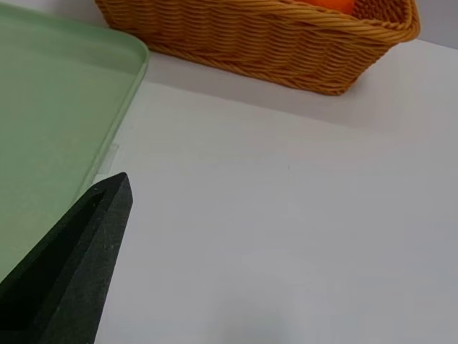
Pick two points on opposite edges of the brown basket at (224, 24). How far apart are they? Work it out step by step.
Actual span ≈ 26.6 cm
Edge pixels: (105, 19), (418, 19)
Apparent span = 418 − 105 = 313 px
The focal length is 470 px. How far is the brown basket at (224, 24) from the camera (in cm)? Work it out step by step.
Depth = focal length × actual span ÷ apparent span = 470 × 26.6 ÷ 313 = 39.9 cm
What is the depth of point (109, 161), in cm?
32.8
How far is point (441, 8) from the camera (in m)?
0.54
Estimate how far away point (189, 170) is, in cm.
34.0
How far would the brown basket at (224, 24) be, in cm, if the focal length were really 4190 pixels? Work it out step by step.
Depth = focal length × actual span ÷ apparent span = 4190 × 26.6 ÷ 313 = 356.1 cm
